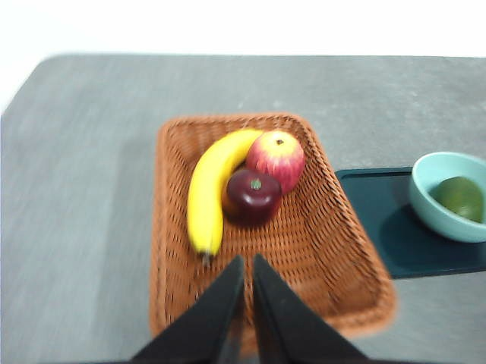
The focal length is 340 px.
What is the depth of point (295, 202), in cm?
41.9
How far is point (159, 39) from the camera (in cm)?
67.9
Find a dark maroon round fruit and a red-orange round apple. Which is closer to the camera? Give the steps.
Dark maroon round fruit: pixel (252, 193), depth ≈ 34.5 cm
Red-orange round apple: pixel (276, 155), depth ≈ 38.1 cm
Comparison: 34.5 < 38.1
Answer: dark maroon round fruit
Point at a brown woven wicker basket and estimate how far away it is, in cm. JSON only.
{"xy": [316, 243], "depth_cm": 36.5}
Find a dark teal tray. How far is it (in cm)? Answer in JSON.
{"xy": [411, 249], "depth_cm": 38.6}
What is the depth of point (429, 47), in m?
0.773
